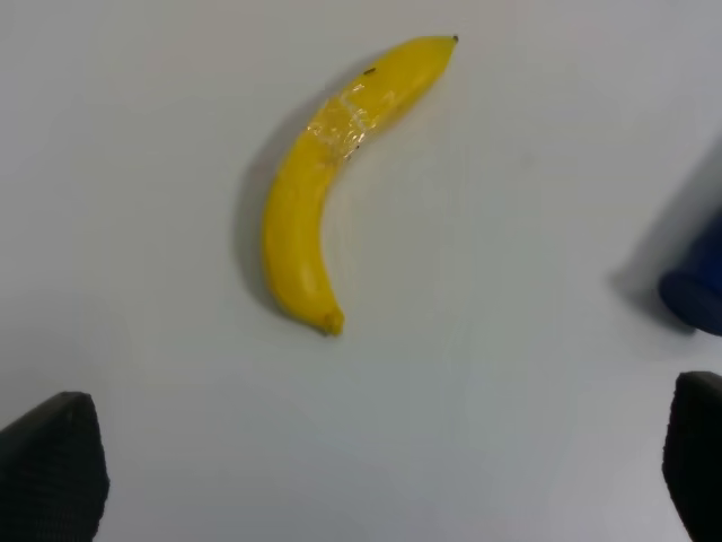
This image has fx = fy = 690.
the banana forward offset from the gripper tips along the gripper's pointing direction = 25.3 cm
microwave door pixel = not in view
